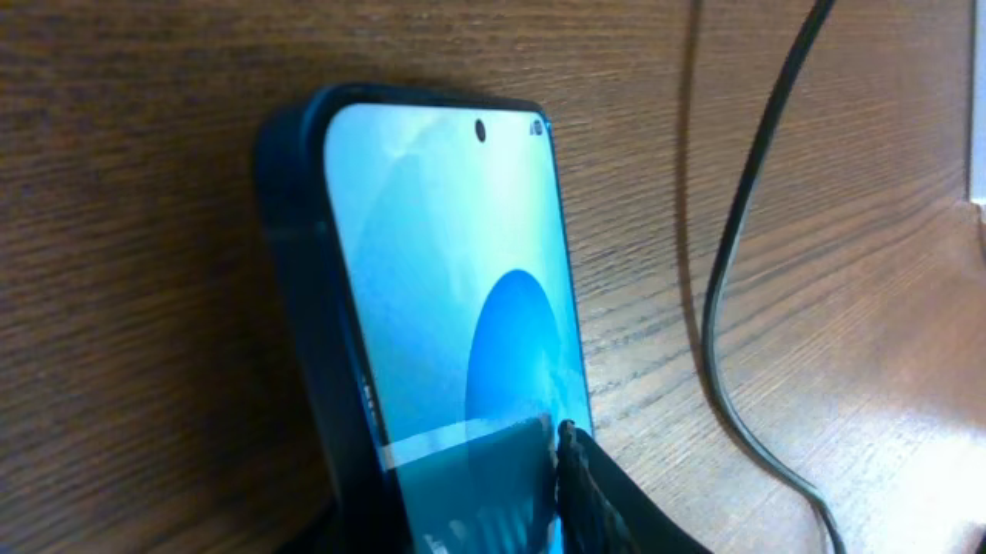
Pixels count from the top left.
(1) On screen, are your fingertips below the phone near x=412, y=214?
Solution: yes
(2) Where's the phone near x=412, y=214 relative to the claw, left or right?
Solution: left
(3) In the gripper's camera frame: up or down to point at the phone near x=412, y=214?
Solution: up
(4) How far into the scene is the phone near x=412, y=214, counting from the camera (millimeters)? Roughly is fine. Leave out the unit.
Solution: 71
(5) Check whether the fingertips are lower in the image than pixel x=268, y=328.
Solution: yes
